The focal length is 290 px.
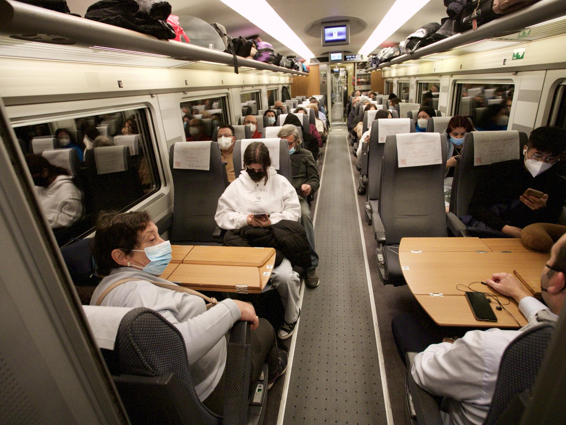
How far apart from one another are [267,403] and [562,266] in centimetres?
193

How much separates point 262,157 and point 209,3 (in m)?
1.92

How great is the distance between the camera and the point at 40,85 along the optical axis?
1.99 m

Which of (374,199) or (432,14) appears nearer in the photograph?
(374,199)

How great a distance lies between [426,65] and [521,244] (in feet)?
20.2

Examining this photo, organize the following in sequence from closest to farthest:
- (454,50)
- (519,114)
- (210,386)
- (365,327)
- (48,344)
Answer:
(48,344), (210,386), (365,327), (519,114), (454,50)

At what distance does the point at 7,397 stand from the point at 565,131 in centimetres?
356

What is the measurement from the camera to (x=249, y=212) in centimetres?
280

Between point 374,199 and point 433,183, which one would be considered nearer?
point 433,183

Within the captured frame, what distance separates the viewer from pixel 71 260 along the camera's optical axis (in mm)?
1637

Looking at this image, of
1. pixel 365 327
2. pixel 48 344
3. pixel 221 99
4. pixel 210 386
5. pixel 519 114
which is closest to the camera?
pixel 48 344

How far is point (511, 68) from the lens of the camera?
328 cm

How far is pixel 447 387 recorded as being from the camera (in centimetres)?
110

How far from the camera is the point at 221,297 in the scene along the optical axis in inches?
99.3

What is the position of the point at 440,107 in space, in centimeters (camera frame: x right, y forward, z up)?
(324, 592, 215)

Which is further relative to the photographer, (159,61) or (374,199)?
(374,199)

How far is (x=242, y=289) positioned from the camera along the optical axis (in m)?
1.80

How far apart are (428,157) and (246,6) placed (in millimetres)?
2956

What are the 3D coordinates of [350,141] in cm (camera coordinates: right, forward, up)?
(219, 947, 232)

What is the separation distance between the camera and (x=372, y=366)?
219cm

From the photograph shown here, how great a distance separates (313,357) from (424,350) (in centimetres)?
114

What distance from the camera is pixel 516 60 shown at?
3.17 m

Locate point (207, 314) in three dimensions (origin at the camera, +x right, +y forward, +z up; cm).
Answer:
(-34, 136, -47)
